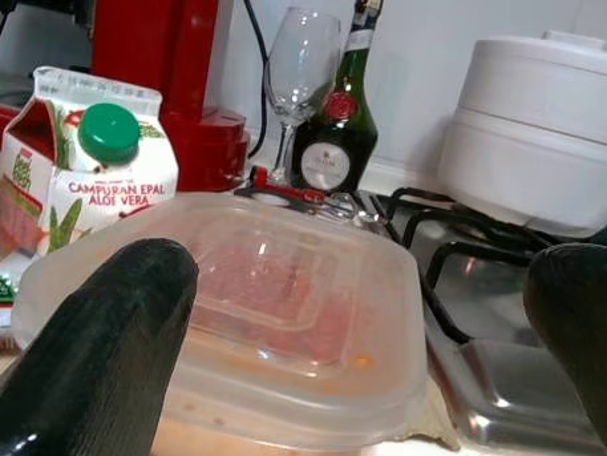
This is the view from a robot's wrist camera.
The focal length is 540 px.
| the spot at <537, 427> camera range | 24 cm |
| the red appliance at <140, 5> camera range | 47 cm |
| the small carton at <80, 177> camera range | 25 cm |
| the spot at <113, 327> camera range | 7 cm |
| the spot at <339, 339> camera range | 19 cm |
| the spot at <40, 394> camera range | 6 cm |
